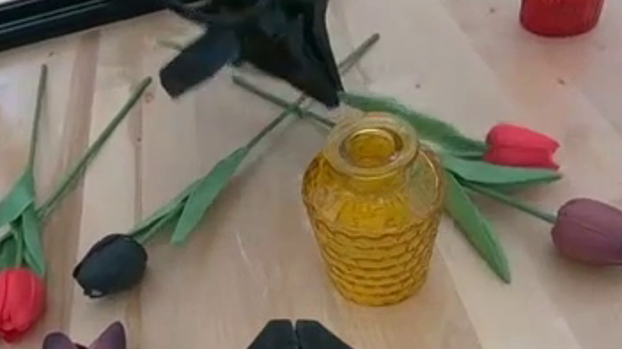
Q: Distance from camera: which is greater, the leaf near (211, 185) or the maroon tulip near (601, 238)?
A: Ranking the leaf near (211, 185) and the maroon tulip near (601, 238) by depth, the farther comes out as the leaf.
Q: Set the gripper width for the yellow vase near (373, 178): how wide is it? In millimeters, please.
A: The width of the yellow vase near (373, 178) is 68mm.
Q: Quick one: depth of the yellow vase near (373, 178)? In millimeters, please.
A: Relative to the camera, the yellow vase near (373, 178) sits at a depth of 262mm.
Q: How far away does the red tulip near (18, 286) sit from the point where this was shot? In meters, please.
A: The red tulip near (18, 286) appears at a camera distance of 0.355m.
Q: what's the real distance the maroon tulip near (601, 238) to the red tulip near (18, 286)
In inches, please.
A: The Euclidean distance from the maroon tulip near (601, 238) to the red tulip near (18, 286) measures 13.2in.
